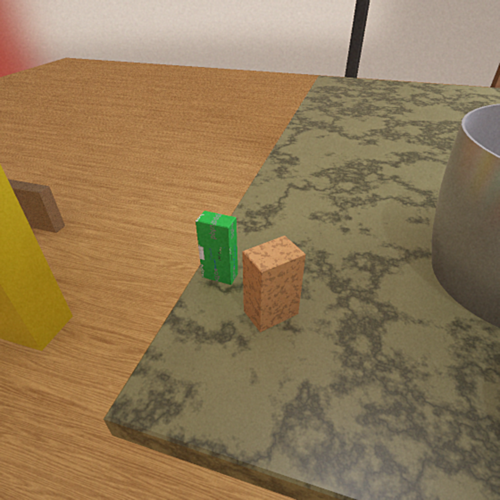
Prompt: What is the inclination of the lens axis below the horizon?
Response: 39 deg

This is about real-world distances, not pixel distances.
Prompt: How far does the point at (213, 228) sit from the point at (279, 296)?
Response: 8.3 cm

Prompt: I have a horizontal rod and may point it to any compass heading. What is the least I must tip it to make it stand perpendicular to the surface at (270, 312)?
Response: 0 deg

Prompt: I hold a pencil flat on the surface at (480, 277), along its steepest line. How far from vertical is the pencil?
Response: 10 deg

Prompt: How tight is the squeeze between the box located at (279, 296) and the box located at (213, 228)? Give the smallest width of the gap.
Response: 3.5 cm

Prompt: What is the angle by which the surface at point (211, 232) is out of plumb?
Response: 0 deg

